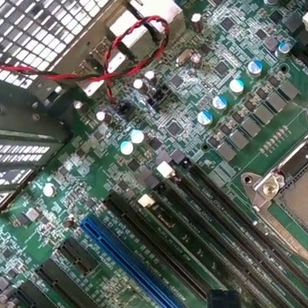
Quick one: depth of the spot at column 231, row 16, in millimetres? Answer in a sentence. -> The distance from the camera to the spot at column 231, row 16 is 202 mm.
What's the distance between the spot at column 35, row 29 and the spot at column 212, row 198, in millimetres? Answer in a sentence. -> Between the spot at column 35, row 29 and the spot at column 212, row 198, the distance is 128 mm.
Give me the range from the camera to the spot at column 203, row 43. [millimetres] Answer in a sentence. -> Seen from the camera, the spot at column 203, row 43 lies at a depth of 204 mm.
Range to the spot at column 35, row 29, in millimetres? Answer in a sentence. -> Along the camera's viewing axis, the spot at column 35, row 29 is 152 mm out.
